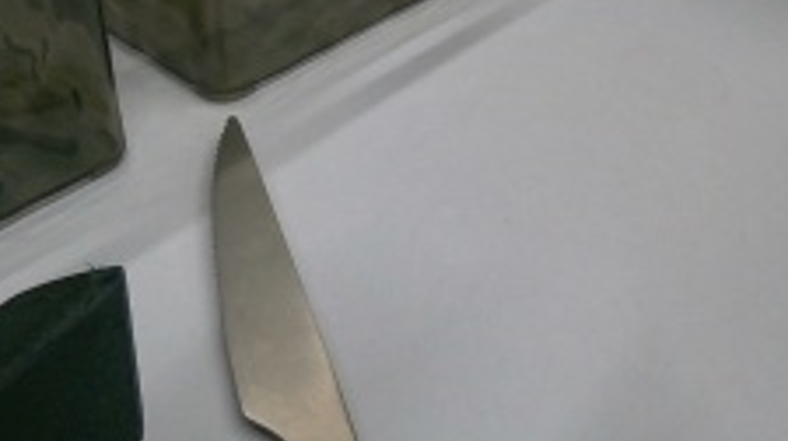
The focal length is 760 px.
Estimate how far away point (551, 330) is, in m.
0.190
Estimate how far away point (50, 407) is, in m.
0.072
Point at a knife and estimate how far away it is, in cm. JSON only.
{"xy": [285, 379], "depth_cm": 16.5}
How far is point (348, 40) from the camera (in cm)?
26.7
